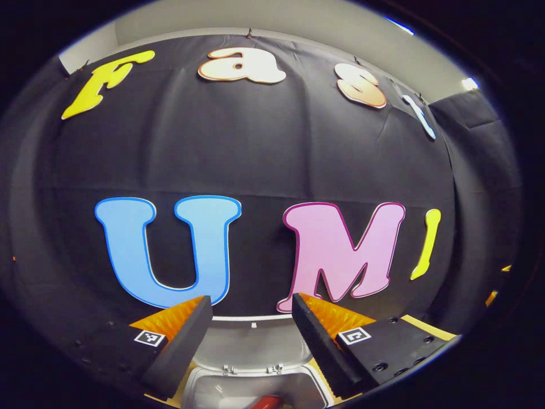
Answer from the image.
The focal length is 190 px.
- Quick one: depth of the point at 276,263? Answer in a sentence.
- The point at 276,263 appears at a camera distance of 0.368 meters.
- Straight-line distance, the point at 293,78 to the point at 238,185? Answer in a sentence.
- Taking depth into account, the point at 293,78 and the point at 238,185 are 0.366 meters apart.
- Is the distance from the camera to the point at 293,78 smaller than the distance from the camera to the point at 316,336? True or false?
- false
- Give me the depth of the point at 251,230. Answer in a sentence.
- The distance from the camera to the point at 251,230 is 0.357 meters.
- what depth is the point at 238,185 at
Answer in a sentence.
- The z-distance from the camera to the point at 238,185 is 0.349 meters.
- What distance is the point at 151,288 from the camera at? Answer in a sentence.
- Seen from the camera, the point at 151,288 lies at a depth of 0.305 meters.
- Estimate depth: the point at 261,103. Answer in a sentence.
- The point at 261,103 sits 0.357 meters from the camera.
